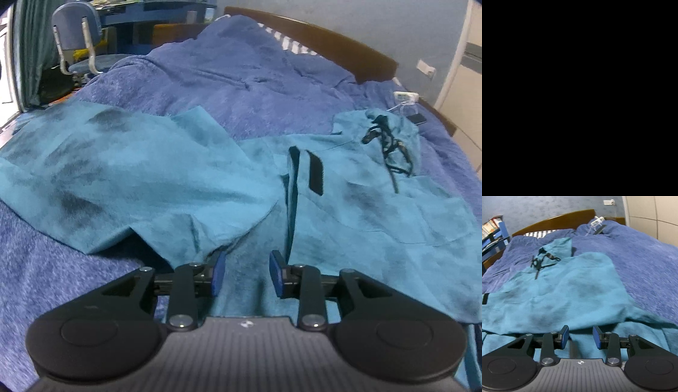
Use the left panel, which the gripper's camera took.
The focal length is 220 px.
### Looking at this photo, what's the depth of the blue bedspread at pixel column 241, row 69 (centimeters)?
78.0

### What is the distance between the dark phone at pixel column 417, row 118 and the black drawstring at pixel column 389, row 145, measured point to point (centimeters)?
81.7

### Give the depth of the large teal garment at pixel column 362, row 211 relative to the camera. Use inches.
12.1

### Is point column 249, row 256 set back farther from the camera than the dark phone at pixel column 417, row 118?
No

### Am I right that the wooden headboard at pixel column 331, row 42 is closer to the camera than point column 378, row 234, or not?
No

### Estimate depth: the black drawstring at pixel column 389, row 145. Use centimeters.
45.2

